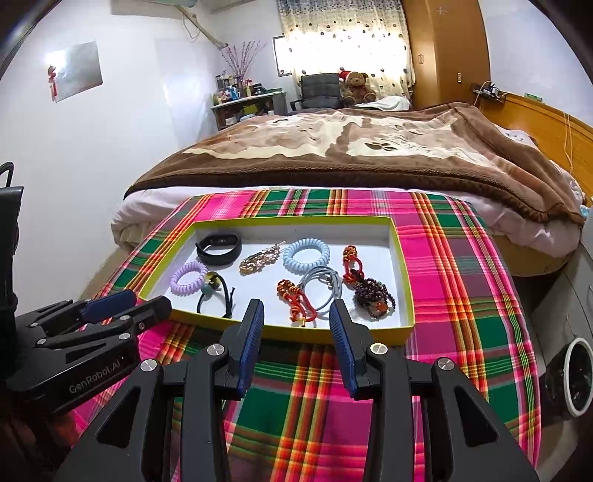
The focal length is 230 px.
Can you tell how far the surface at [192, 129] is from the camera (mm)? 1806
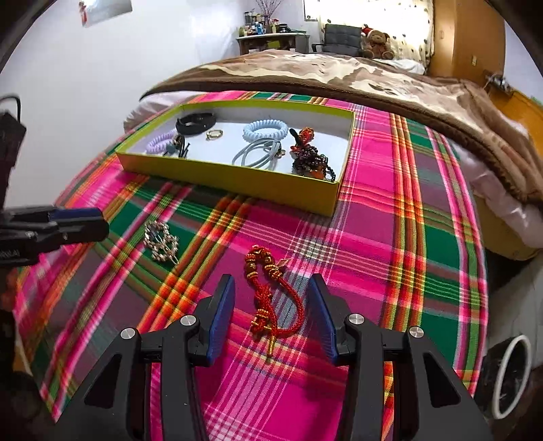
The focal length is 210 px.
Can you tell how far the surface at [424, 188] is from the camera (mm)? 166
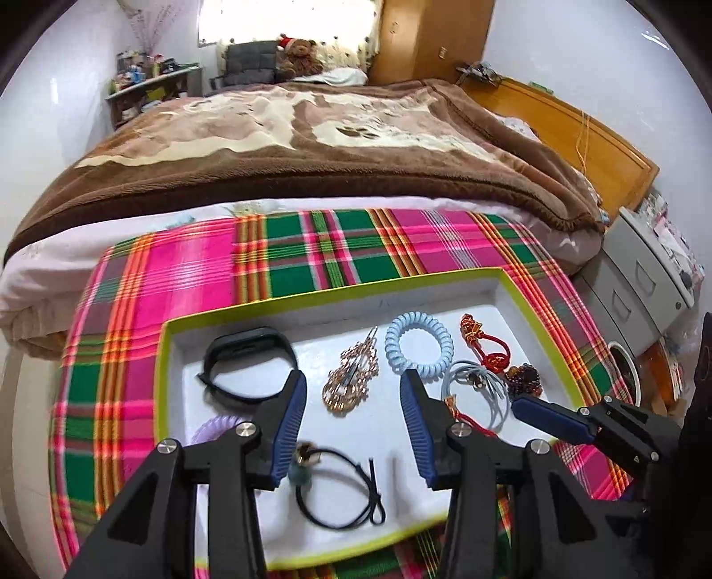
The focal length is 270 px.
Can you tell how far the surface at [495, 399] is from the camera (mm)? 177
